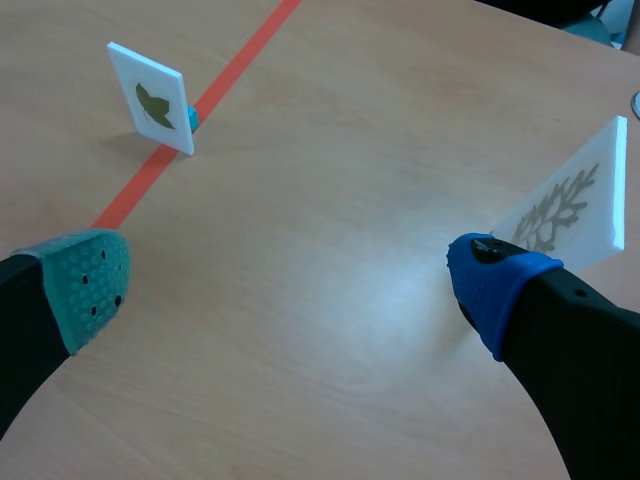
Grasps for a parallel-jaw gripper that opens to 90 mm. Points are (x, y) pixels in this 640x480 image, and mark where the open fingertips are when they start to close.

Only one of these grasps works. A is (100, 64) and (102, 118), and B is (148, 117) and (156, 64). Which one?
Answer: B

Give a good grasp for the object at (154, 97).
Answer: [[109, 71], [205, 101]]

